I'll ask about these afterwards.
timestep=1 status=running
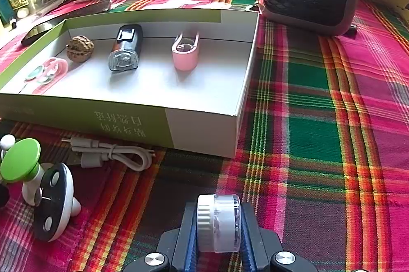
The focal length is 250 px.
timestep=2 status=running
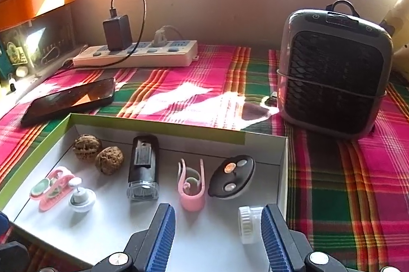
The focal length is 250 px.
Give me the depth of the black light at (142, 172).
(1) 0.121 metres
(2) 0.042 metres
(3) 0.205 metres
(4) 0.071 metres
(3)
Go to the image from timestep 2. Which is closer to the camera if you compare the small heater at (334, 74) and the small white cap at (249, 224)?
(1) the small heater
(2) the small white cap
(2)
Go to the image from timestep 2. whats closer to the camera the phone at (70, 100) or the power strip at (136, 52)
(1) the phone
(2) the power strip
(1)
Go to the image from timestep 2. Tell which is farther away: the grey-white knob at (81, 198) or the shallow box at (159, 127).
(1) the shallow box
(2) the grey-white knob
(1)
